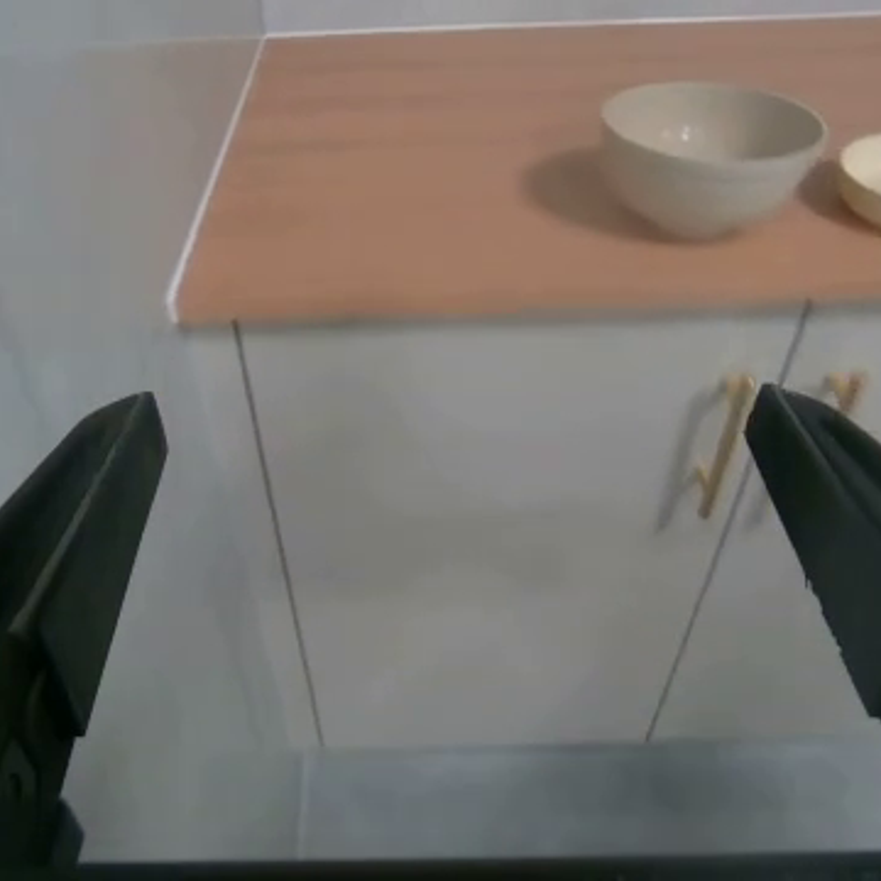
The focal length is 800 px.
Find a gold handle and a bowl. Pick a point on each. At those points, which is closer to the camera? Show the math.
Gold handle: at (737, 382), depth ≈ 56.2 cm
Bowl: at (679, 179), depth ≈ 47.8 cm
Depths: 47.8 < 56.2
Answer: bowl
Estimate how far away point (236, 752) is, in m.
0.630
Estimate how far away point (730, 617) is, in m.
0.782
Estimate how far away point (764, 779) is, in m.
1.008
